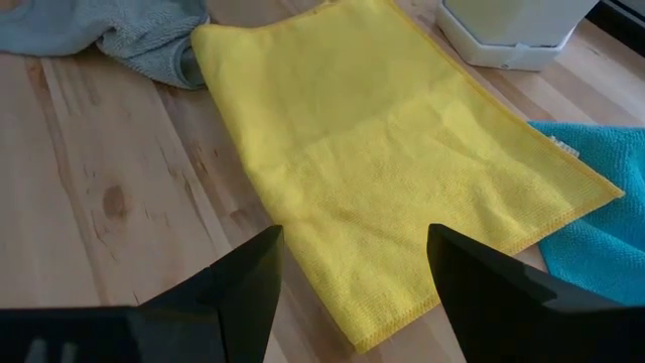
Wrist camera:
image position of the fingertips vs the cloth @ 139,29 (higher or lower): lower
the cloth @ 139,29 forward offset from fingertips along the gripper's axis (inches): 9.6
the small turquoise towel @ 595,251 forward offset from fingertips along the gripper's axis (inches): 3.7
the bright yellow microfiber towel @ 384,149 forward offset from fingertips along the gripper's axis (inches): 6.6
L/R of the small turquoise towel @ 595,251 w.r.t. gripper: right
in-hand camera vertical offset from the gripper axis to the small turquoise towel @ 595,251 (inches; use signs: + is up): -2.6
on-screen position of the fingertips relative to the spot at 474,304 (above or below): above
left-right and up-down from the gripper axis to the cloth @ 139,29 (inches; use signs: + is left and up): 7.5, 3.3
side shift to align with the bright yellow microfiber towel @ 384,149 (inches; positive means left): -1.4
